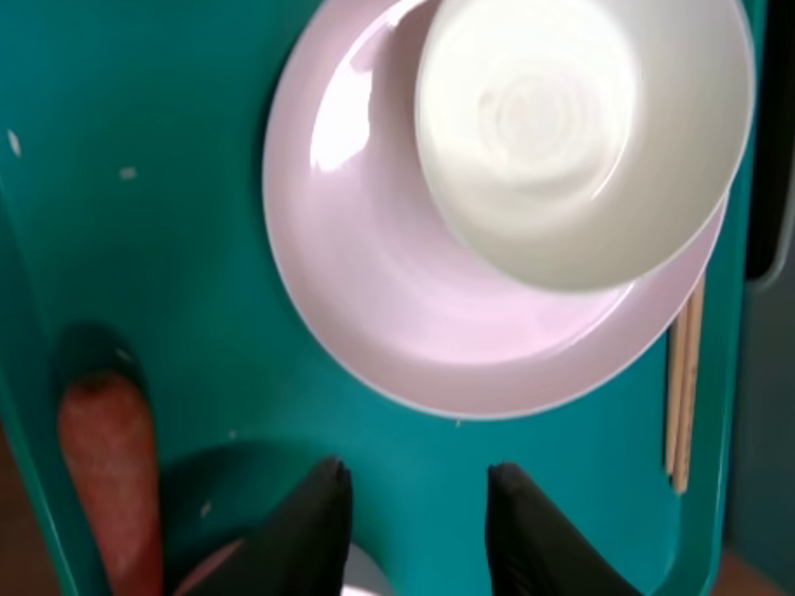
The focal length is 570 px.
L/R offset to the orange carrot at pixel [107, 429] from the tips? Tell me briefly.

Roughly 10.5 cm to the left.

How far must I translate sideways so my jaws align with the small pink plate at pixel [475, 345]? Tell me briefly.

Maybe 2.4 cm to the right.

What's the approach-axis offset to the orange carrot from the fingertips? Tell me briefly.

That'd be 7.8 cm.

What forward distance along the gripper's axis separates the fingertips from the small pink plate? Tell me briefly.

Estimated 13.4 cm.

